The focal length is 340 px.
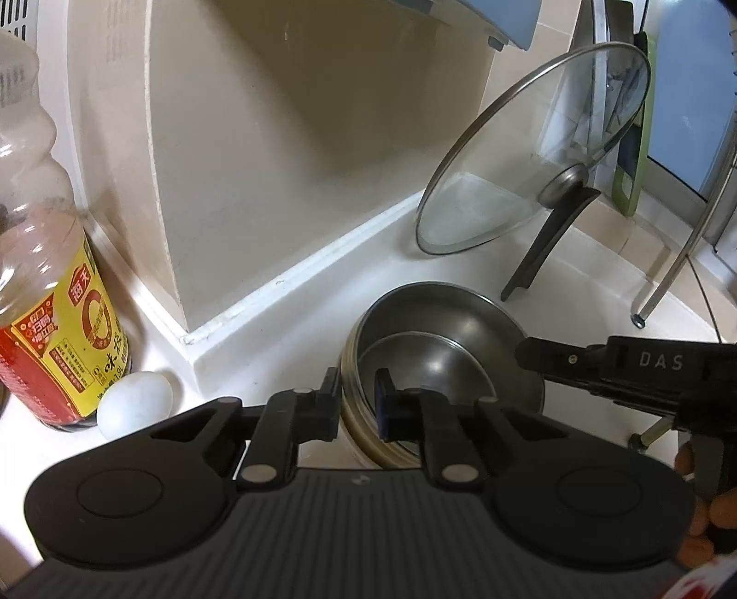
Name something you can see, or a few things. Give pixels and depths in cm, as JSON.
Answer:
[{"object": "white countertop", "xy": [295, 332], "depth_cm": 28.4}]

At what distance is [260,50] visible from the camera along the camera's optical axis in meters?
0.133

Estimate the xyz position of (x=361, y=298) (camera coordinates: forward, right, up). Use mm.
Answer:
(338, 1, -9)

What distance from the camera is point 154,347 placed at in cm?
23.8

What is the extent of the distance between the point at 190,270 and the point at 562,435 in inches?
7.39

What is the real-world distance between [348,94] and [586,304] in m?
0.415

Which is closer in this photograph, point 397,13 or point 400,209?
point 397,13

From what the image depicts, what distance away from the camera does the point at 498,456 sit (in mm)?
69

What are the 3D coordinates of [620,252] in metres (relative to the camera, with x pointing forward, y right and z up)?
(0.420, 0.404, 0.057)

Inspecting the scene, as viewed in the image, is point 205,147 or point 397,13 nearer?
point 205,147

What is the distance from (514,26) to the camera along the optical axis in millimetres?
178

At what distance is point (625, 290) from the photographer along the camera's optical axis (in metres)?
0.428

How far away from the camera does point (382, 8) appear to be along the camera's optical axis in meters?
0.175

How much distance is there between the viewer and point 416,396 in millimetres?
103

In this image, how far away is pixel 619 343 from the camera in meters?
0.108

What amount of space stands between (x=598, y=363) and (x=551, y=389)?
0.206 m

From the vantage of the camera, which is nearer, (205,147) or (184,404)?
(205,147)

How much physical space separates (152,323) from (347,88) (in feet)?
0.686
